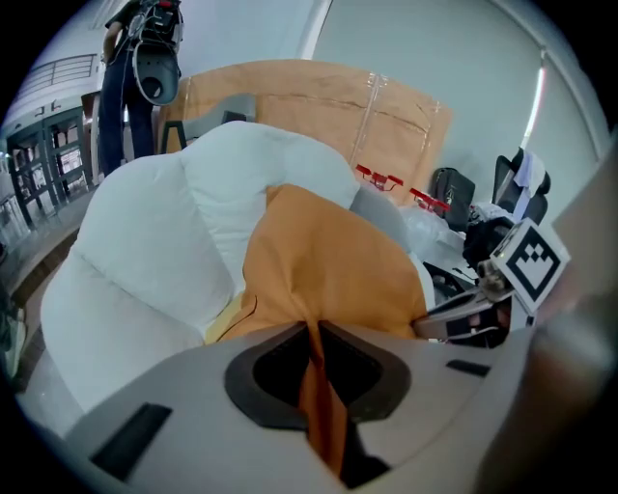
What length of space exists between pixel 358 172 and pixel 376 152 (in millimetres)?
245

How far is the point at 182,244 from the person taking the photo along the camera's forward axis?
8.15 inches

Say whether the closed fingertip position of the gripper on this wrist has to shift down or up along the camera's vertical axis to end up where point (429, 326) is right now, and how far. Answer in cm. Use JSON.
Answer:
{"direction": "down", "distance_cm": 3.5}

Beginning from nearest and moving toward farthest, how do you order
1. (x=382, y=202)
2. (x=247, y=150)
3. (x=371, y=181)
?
(x=247, y=150), (x=382, y=202), (x=371, y=181)

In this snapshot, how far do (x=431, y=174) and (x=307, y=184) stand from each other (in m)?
0.99

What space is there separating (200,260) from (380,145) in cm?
84.3

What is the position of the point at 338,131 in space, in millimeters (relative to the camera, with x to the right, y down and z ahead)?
(138, -570, 601)

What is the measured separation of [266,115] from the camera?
1.996ft

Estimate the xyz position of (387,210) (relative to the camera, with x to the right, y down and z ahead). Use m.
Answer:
(0.241, -0.113, 0.416)

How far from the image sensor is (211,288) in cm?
26.2

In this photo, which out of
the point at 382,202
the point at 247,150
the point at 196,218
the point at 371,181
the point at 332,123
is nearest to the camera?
the point at 196,218

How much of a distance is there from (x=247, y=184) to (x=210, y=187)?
7.4 cm

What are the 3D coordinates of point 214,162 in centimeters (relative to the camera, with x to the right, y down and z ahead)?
(-18.7, -16.5, 23.1)

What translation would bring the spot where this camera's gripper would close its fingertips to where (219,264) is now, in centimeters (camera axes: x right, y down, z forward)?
(-20.1, -1.5, 16.9)

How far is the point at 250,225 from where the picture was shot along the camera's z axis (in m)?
0.29

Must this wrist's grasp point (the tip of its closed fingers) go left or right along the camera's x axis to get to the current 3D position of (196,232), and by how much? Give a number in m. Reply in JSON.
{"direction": "left", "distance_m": 0.222}

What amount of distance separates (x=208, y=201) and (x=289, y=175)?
0.19 m

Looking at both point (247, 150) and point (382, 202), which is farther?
point (382, 202)

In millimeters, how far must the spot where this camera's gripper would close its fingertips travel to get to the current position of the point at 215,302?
272

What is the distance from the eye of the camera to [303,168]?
0.33 meters

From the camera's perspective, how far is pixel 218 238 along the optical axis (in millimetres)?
268

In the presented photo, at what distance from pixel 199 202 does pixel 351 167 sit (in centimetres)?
70.1

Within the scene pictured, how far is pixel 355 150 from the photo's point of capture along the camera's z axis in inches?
24.96

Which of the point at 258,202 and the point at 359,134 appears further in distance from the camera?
the point at 359,134

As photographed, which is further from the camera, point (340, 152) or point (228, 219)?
point (340, 152)

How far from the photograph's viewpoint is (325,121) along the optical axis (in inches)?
22.97

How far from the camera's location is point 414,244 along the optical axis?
0.57 metres
